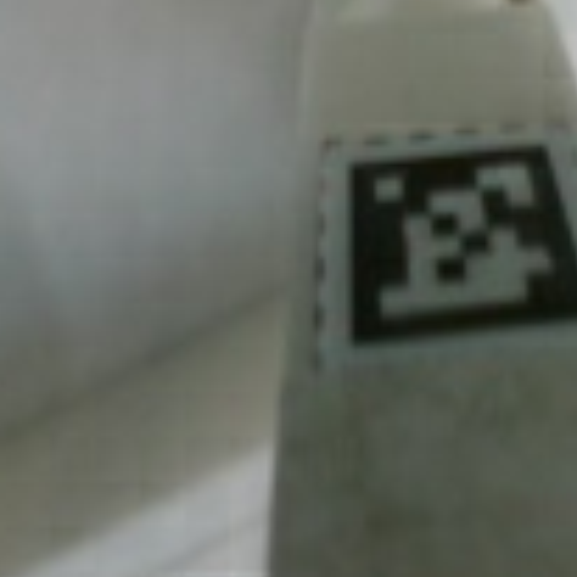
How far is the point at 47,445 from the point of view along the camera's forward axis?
162 millimetres

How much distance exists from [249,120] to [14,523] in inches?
2.09

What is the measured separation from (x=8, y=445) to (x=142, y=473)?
0.109ft

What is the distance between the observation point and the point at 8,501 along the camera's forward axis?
6.24 inches

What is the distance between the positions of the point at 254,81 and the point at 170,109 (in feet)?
0.046

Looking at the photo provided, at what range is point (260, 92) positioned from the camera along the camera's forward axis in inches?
5.83

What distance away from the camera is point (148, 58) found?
148 millimetres

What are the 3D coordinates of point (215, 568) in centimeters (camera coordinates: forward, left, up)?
(14.4, 1.1, -2.5)

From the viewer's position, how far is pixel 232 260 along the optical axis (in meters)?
0.157

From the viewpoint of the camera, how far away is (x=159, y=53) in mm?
147

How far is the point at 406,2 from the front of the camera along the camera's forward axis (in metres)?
0.114

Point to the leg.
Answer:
(467, 316)

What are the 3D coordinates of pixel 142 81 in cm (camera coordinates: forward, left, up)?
(14.9, 2.4, 1.9)

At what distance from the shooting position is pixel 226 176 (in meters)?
0.153

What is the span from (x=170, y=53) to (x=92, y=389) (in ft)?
0.130
